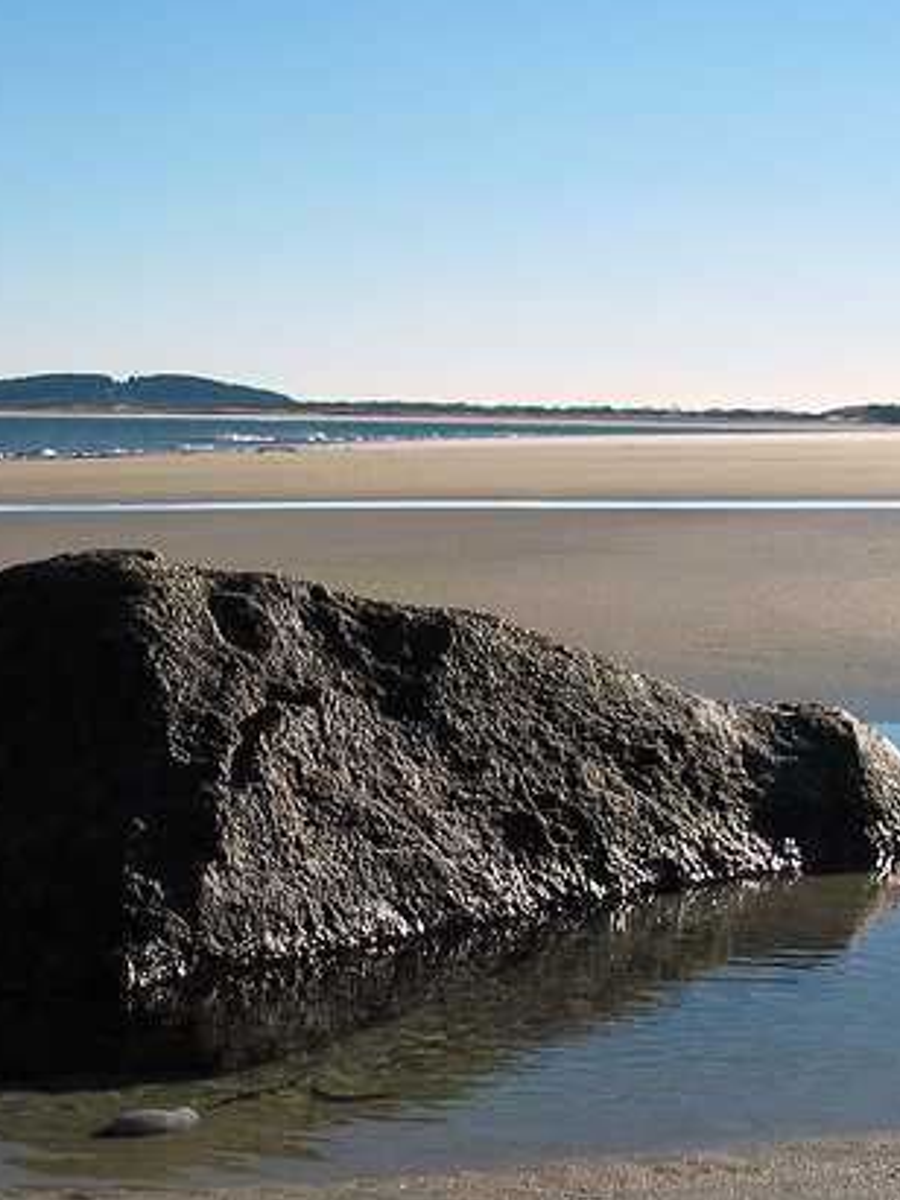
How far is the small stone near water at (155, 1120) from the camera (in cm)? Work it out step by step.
Edge pixels: (98, 1126), (202, 1119)
Real size ≈ 22.6 cm
Size in pixels = √((202 - 98)² + (1126 - 1119)²) = 104 px
Focal length ≈ 2170 px
Distance = focal length · real size / size in pixels = 2170 · 22.6 / 104 = 471.6 cm
